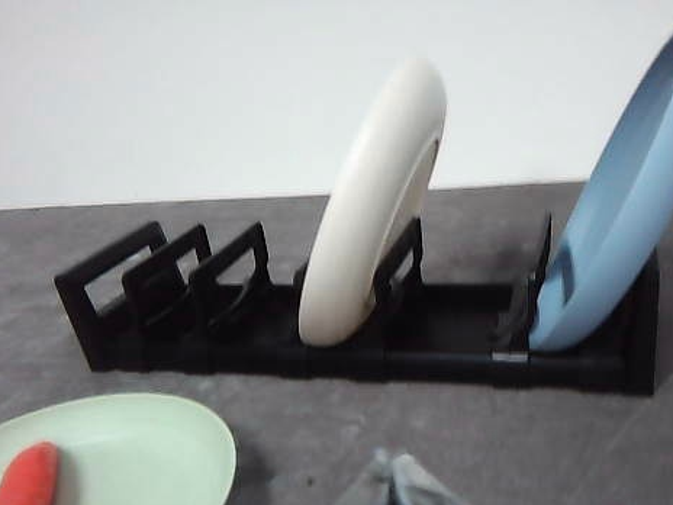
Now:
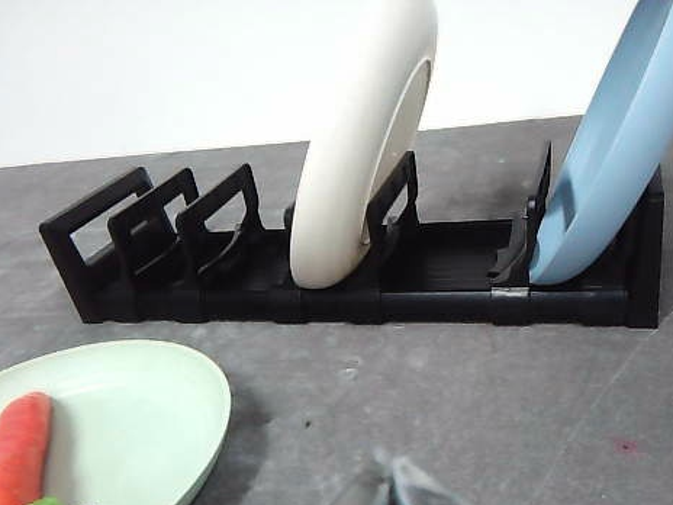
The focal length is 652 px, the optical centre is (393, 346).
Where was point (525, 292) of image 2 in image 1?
[525, 357]
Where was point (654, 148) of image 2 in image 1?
[650, 231]
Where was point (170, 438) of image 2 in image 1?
[174, 493]
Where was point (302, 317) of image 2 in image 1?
[307, 373]
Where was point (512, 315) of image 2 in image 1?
[512, 379]
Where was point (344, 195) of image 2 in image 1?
[353, 261]
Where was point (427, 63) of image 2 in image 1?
[435, 139]
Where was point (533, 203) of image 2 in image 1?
[533, 275]
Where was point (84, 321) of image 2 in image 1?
[93, 369]
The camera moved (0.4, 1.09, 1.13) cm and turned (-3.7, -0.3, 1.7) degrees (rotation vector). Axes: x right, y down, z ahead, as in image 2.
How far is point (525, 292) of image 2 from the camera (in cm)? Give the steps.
In image 1: (525, 357)
Lens distortion: small
Corrected for the turn = (525, 357) rotated by (3.7, 0.3, -1.7) degrees = (528, 311)
Parallax in y = 311 - 292 = 19 px
Pixels from centre = 311 - 346 = -35 px
Depth = (focal length * move down - pixels from centre * move ahead) / parallax = (652 * 1.09 - (-35) * 1.13) / 19 = (710.68 - (-39.55)) / 19 = 750.23 / 19 = 39.5 cm
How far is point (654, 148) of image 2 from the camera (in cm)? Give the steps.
In image 1: (650, 231)
Lens distortion: small
Corrected for the turn = (650, 231) rotated by (3.7, 0.3, -1.7) degrees = (653, 179)
Parallax in y = 179 - 148 = 31 px
Pixels from centre = 179 - 346 = -167 px
Depth = (focal length * move down - pixels from centre * move ahead) / parallax = (652 * 1.09 - (-167) * 1.13) / 31 = (710.68 - (-188.71)) / 31 = 899.39 / 31 = 29.0 cm
